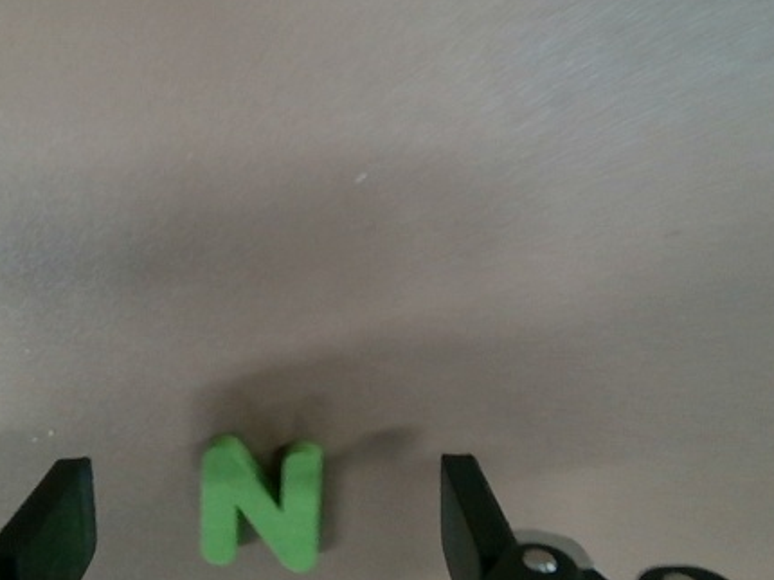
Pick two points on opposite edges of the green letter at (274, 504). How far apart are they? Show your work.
Actual span ≈ 2.9 cm
Endpoints: (202, 501), (319, 507)
Span in the image = √((319 - 202)² + (507 - 501)²) = 117 px
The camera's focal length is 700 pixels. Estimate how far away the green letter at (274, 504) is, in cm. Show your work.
Depth = focal length · actual span / span in the image = 700 · 2.9 / 117 = 17.4 cm
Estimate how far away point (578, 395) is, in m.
0.169
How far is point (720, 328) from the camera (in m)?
0.164
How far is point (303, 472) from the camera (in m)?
0.169
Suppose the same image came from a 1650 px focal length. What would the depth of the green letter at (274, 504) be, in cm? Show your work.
Depth = focal length · actual span / span in the image = 1650 · 2.9 / 117 = 40.9 cm
